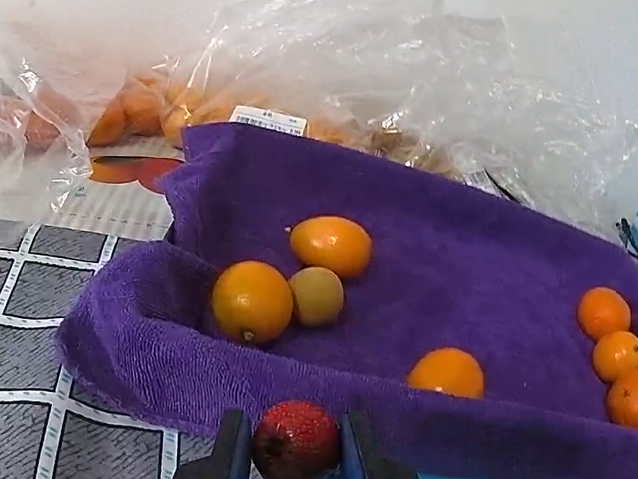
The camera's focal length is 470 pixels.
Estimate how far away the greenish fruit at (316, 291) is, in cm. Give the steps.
Actual span ~ 2.6 cm
Edges: (313, 267), (322, 326)
Apparent span = sqrt((322 - 313)**2 + (326 - 267)**2) = 60 px
Distance = focal length * actual span / apparent span = 470 * 2.6 / 60 = 20.4 cm
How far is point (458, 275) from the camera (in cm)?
27.8
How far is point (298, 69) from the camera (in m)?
0.35
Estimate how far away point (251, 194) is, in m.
0.27
